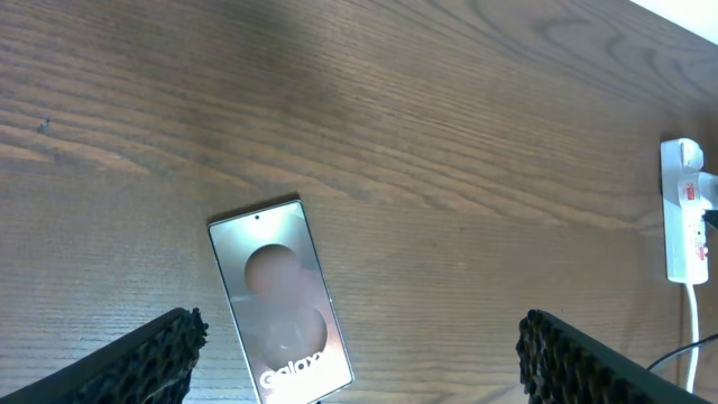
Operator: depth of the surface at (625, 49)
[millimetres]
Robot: I'd say 528 millimetres.
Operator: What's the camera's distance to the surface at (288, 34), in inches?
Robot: Somewhere near 12.7 inches.
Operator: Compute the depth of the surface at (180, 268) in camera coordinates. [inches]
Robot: Maybe 10.7 inches.
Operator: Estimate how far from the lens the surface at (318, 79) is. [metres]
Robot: 0.330 metres or so.
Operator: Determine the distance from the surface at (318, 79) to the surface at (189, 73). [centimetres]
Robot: About 10.7 centimetres, straight-line.
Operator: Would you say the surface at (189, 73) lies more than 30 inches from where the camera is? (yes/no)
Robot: no
